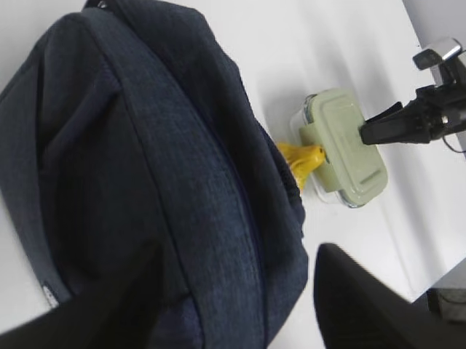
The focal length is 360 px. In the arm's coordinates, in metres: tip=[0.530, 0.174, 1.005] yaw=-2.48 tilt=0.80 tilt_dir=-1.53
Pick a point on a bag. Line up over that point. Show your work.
Bag: at (145, 182)
Where the gripper would land: (172, 263)
Error right in the picture ≈ -0.015 m
Error up in the picture ≈ 0.038 m
Picture right, in the arm's axes = (cos(yaw), sin(yaw)) = (cos(-2.48), sin(-2.48)) = (-0.789, -0.614)
Picture up, in the arm's axes = (-sin(yaw), cos(yaw)) = (0.614, -0.789)
Move = error right × picture right + error up × picture up = -0.015 × (-0.789, -0.614) + 0.038 × (0.614, -0.789) = (0.035, -0.021) m
Goal = tip + move = (0.530, 0.174) + (0.035, -0.021) = (0.565, 0.153) m
Length of the move = √(0.035² + (-0.021)²) = 0.041 m
Already lined up (within 0.02 m)? 0.041 ≥ 0.02, so no
